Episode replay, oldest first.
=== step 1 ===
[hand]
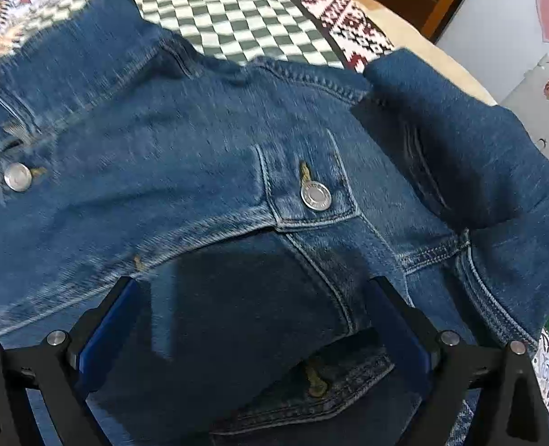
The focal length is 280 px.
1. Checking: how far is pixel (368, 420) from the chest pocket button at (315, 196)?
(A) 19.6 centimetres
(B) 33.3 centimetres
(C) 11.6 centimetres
C
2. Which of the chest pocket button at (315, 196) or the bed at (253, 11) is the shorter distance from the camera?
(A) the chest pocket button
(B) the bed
A
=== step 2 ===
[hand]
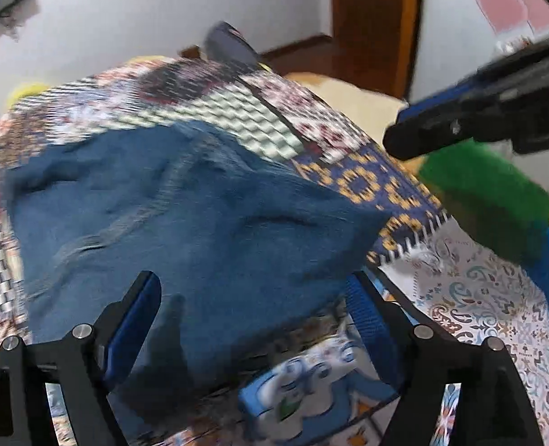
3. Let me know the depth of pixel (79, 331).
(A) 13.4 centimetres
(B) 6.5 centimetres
B
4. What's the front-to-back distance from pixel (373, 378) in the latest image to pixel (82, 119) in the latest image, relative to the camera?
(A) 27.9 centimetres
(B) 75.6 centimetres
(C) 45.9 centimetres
A
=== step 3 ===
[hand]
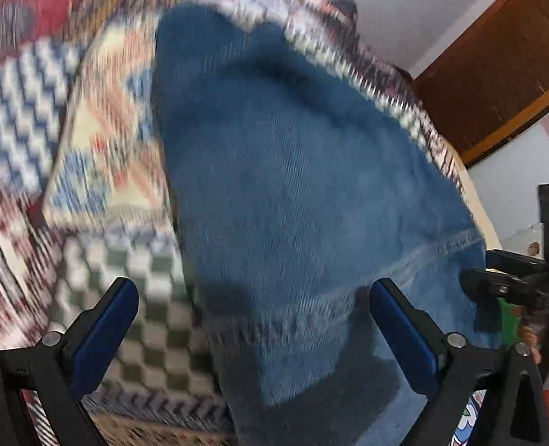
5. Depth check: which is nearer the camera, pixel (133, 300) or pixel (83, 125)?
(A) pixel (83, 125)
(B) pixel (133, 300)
B
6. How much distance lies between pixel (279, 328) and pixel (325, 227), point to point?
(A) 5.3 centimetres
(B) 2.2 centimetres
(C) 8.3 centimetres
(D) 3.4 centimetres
A
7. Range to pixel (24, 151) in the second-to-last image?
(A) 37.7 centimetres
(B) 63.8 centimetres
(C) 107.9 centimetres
A
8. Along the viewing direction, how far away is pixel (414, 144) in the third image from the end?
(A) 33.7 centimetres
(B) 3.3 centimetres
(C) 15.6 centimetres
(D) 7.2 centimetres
C
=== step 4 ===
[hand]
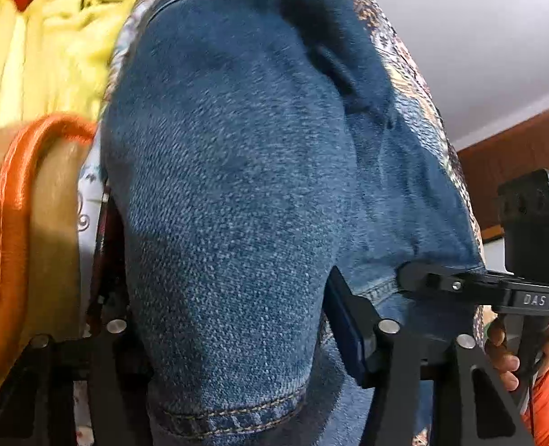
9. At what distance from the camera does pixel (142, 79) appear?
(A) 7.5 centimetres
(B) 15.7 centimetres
A
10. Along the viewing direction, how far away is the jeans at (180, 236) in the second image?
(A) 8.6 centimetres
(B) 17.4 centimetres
B
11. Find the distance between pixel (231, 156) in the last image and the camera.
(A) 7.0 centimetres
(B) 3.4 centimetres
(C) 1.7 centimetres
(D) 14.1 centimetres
A
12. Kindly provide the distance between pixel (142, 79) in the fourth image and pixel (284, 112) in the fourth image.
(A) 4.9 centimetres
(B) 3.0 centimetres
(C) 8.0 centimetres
A
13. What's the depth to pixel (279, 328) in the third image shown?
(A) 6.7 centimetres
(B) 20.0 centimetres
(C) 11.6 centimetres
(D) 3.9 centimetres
C
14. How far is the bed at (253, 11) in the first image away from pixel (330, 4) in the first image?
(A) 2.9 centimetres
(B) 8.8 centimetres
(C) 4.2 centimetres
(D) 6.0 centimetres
B
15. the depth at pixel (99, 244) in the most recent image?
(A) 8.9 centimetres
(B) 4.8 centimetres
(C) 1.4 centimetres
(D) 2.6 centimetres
A
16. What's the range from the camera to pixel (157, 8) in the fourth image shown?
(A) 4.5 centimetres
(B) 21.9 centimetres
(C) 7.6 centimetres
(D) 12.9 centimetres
C
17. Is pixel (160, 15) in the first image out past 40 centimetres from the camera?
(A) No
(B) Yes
A
